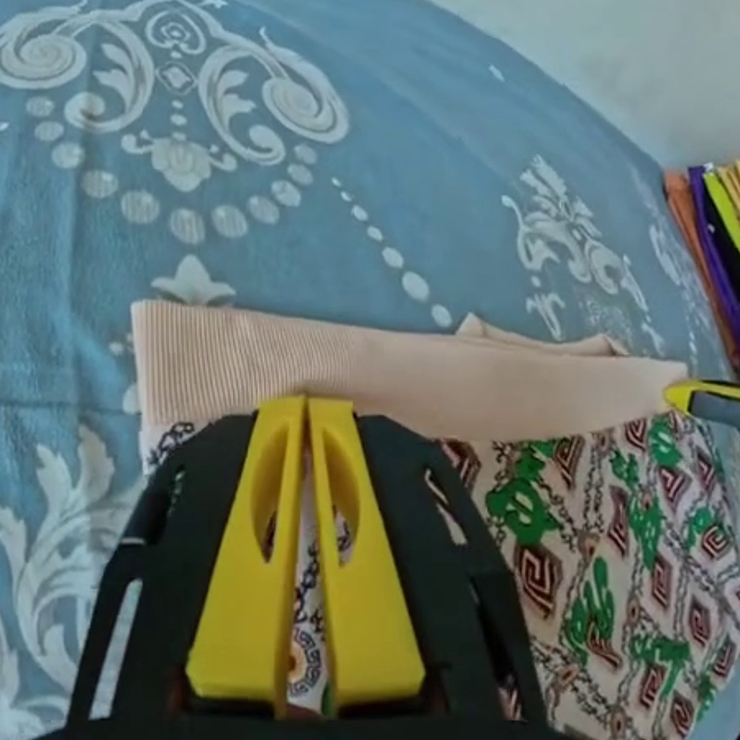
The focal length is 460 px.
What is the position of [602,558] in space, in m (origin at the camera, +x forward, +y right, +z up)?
(0.369, 0.215, -0.163)

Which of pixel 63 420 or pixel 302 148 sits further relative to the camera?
pixel 302 148

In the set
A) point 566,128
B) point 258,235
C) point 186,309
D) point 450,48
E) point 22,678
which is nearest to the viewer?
point 22,678

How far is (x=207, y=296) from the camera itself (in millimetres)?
255

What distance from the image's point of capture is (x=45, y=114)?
9.29 inches

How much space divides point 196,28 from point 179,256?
0.26 meters

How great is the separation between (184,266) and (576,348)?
378mm

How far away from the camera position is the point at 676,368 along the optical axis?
574 mm

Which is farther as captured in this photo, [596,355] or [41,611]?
[596,355]

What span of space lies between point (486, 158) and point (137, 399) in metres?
0.46

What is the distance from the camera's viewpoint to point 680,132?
1.06m

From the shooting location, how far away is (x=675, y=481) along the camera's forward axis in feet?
1.61

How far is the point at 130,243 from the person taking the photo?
0.24 m

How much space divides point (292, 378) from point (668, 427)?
19.71 inches

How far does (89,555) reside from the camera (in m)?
0.17

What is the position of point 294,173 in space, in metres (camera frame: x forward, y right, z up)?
(0.331, -0.054, 0.150)

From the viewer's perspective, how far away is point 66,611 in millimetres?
157

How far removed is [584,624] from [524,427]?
0.17m

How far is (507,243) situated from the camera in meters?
0.45

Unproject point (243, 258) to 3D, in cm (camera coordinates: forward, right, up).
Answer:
(27.9, -7.8, 7.1)

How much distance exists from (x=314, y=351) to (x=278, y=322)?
0.03 meters

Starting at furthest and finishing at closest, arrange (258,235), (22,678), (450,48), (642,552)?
1. (450,48)
2. (642,552)
3. (258,235)
4. (22,678)

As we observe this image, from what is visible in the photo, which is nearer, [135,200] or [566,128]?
[135,200]
